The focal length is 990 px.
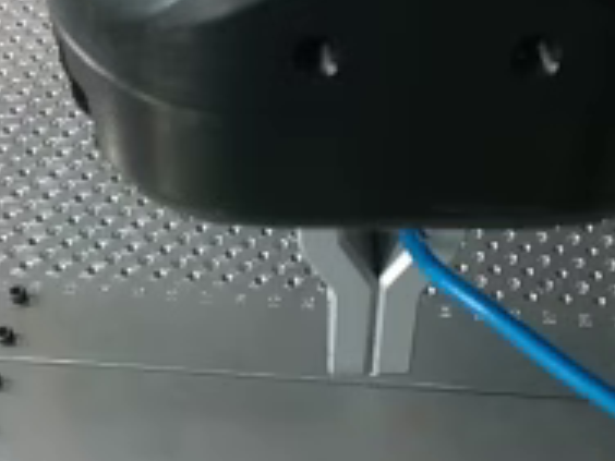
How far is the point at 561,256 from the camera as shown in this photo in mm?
607

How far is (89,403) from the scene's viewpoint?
1.713ft

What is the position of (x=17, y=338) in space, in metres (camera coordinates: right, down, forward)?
(-0.162, 0.060, 0.551)

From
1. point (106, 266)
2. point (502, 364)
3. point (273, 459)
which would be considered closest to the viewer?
point (273, 459)

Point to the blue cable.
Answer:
(613,410)

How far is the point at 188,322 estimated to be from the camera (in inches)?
22.15

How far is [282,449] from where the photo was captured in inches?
19.88

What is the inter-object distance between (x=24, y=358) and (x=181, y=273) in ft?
0.340

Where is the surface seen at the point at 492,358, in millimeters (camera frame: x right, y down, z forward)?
(103, 71, 551)

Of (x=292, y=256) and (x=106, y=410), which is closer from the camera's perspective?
(x=106, y=410)

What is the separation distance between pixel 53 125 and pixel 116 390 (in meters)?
0.229

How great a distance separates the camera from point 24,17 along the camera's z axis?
0.765 meters

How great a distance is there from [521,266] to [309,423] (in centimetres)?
17.3

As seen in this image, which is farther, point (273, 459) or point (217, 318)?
point (217, 318)

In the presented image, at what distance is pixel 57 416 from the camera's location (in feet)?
1.692

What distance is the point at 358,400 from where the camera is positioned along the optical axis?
0.529m

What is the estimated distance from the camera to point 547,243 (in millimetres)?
615

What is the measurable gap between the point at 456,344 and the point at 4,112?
351mm
